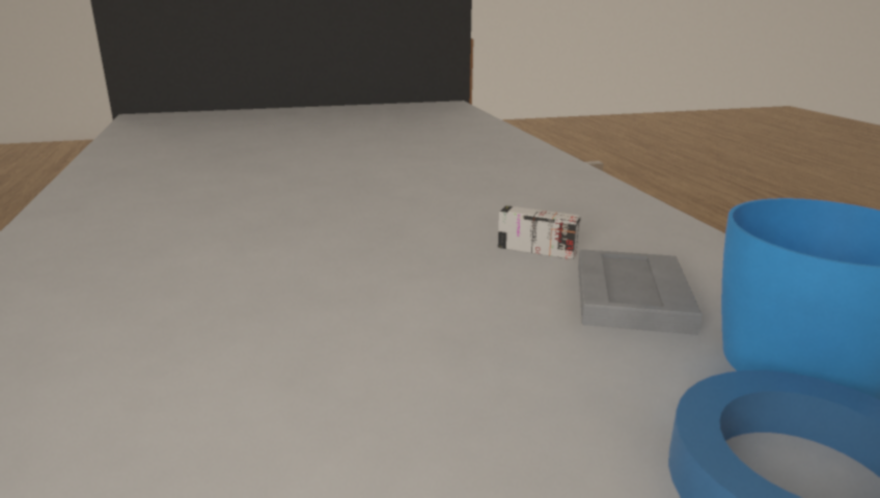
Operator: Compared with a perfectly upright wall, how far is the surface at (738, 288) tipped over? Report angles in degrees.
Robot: 6
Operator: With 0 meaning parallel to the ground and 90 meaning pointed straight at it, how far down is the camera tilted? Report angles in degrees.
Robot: 22
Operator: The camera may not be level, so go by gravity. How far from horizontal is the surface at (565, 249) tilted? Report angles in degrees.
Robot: 90
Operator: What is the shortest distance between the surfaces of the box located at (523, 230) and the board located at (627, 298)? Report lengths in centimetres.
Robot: 1.3
